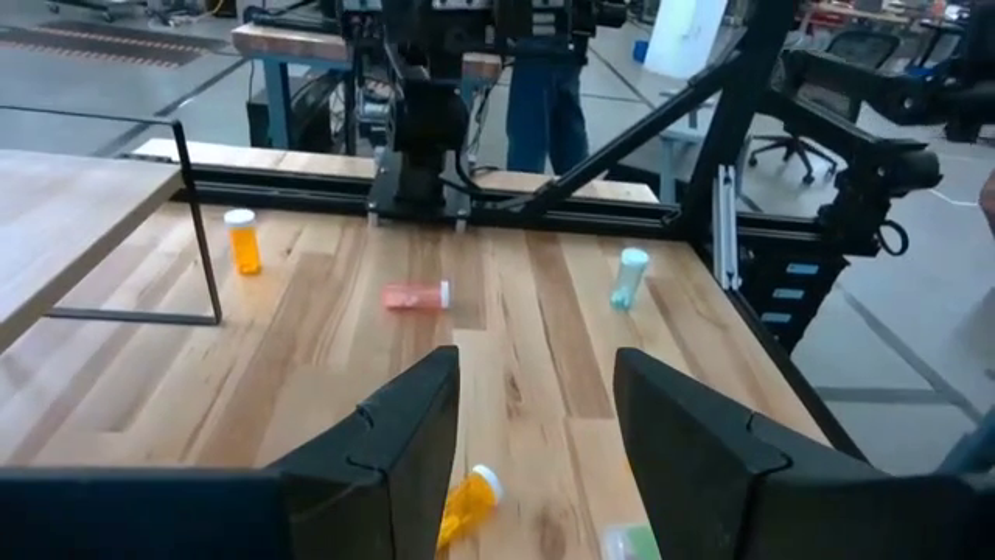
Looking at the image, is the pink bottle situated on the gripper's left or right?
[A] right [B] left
[B]
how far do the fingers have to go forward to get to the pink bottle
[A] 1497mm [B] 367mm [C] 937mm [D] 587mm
[B]
